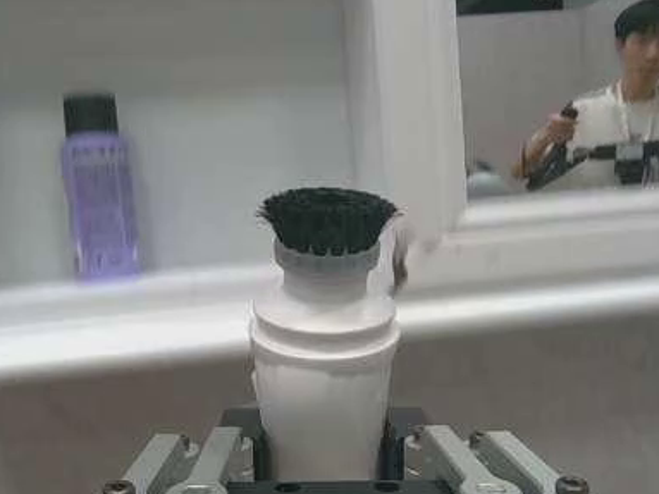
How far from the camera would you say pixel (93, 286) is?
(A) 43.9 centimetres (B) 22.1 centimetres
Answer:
A
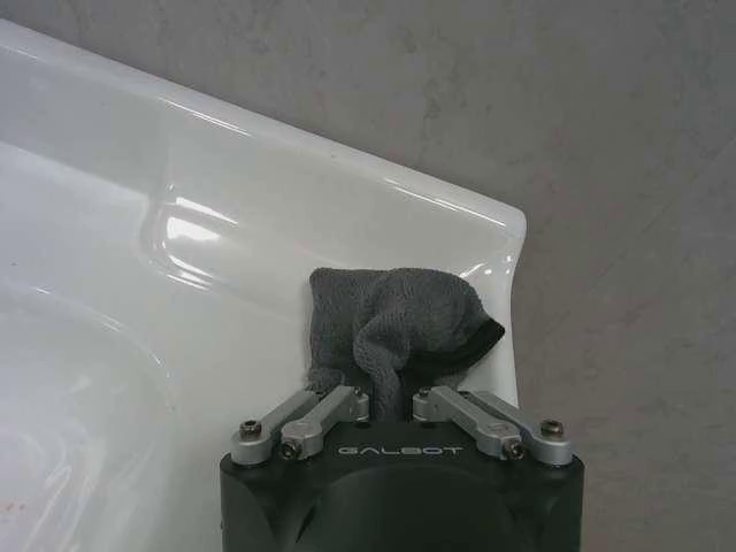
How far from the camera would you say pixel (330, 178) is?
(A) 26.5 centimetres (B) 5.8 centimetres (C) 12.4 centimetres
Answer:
A
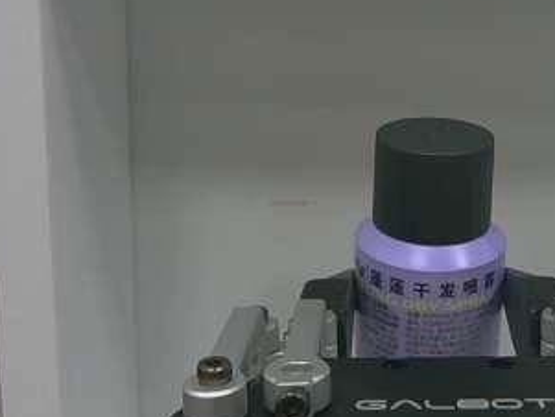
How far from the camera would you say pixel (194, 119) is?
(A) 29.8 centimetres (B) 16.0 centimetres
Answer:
A
